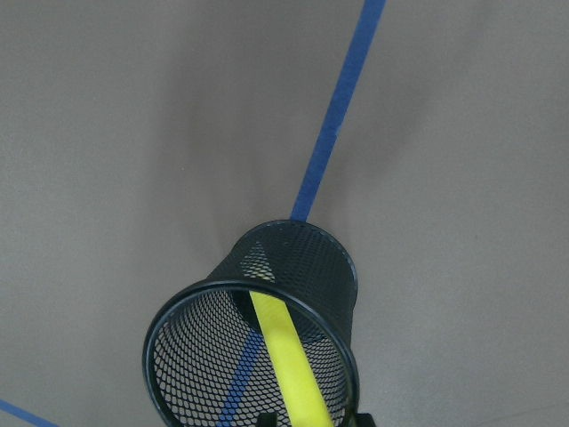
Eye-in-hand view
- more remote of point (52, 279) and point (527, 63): Point (52, 279).
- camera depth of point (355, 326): 10 in.
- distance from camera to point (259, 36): 9 in.
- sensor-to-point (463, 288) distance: 9 in.
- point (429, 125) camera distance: 8 in.
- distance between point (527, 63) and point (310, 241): 5 in.
